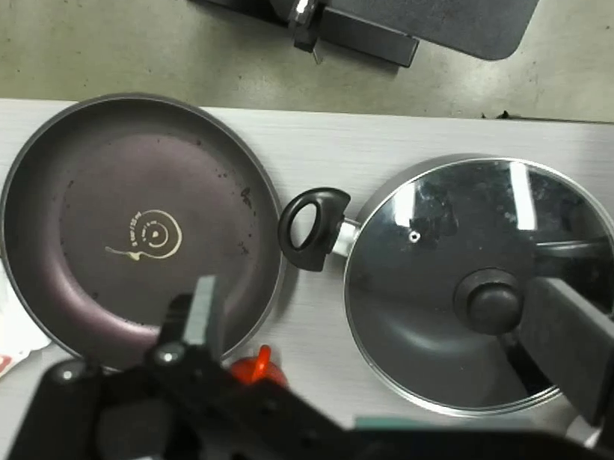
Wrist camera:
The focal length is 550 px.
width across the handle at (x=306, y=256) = 5.9 centimeters.
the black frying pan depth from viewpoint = 62.5 centimeters.
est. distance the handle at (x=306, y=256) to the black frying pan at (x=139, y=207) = 21.0 centimeters.
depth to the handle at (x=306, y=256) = 53.7 centimeters.
